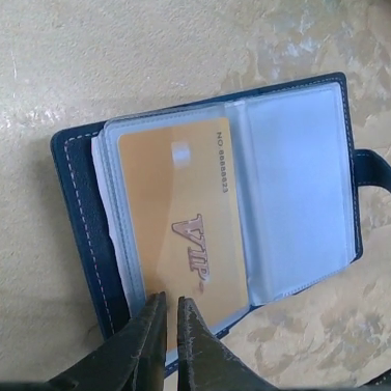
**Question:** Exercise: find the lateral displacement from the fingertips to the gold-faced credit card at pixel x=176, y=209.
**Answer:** 2 mm to the right

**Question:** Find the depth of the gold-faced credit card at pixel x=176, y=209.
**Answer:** 154 mm

